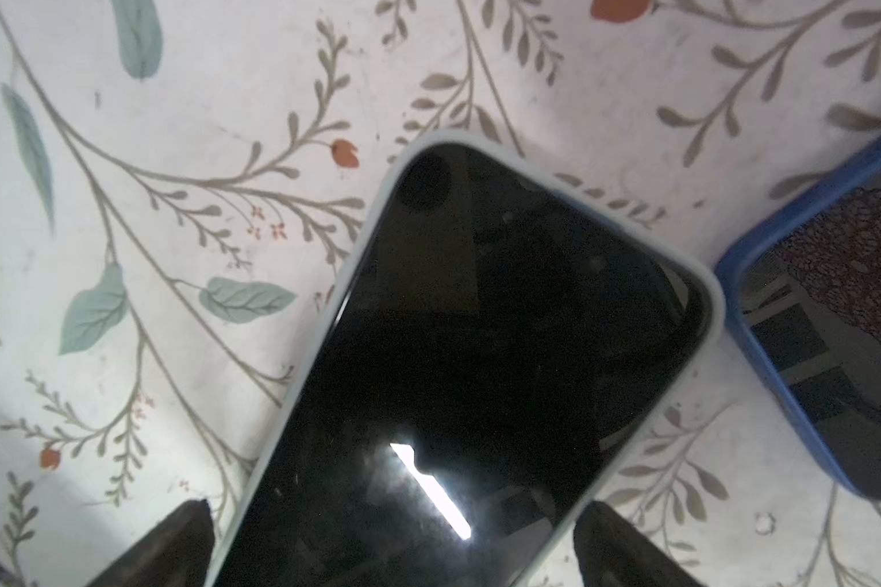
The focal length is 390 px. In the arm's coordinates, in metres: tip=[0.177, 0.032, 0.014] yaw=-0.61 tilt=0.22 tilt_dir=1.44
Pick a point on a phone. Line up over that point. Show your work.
Phone: at (515, 329)
Spot straight below the gripper: (390, 513)
Error right in the image: about 0.028 m
Error up in the image: about 0.046 m
Image right, in the arm's axes = (cos(yaw), sin(yaw)) = (cos(-0.61), sin(-0.61)) = (0.820, -0.573)
Image up, in the arm's axes = (-sin(yaw), cos(yaw)) = (0.573, 0.820)
Move = error right * image right + error up * image up = 0.028 * (0.820, -0.573) + 0.046 * (0.573, 0.820) = (0.049, 0.022) m
New position = tip + move = (0.177, 0.032) + (0.049, 0.022) = (0.226, 0.054) m
Distance to move = sqrt(0.049^2 + 0.022^2) = 0.054 m
Lined up already (within 0.02 m)? 0.054 >= 0.02, so no
